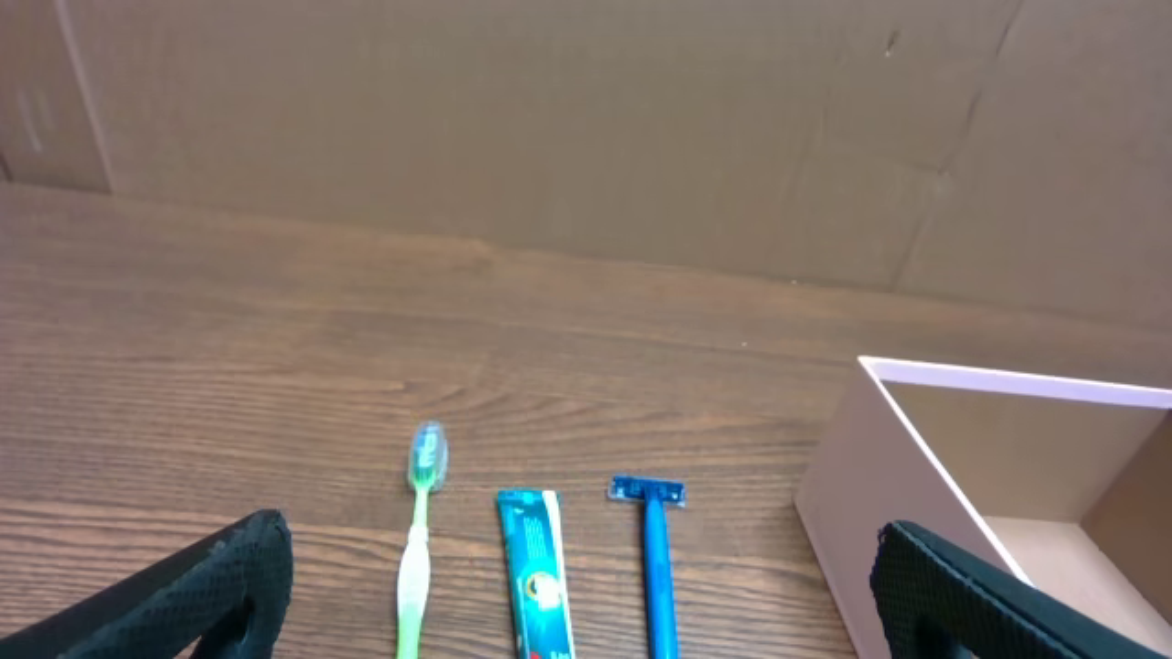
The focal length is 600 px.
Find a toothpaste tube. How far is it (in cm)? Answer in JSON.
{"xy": [531, 513], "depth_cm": 30.1}
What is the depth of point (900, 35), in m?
0.51
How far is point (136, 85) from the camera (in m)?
0.52
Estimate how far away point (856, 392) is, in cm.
29.7
